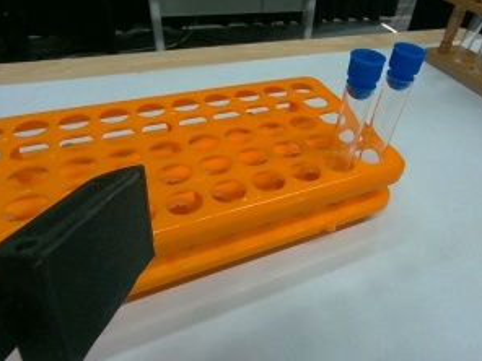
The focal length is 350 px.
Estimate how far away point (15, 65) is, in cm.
39.3
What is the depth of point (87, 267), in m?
0.062
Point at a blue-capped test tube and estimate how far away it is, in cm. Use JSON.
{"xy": [367, 60], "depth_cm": 15.7}
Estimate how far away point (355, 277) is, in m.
0.205
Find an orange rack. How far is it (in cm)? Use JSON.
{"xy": [228, 145], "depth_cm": 20.9}
